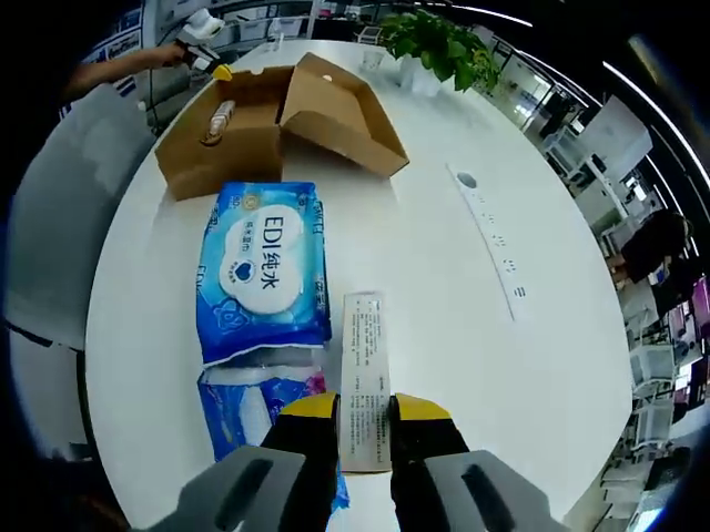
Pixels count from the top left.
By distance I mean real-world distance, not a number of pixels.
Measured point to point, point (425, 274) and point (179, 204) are 0.326 m apart.
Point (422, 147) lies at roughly 0.370 m from the camera.
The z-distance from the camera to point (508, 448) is 0.192 m.
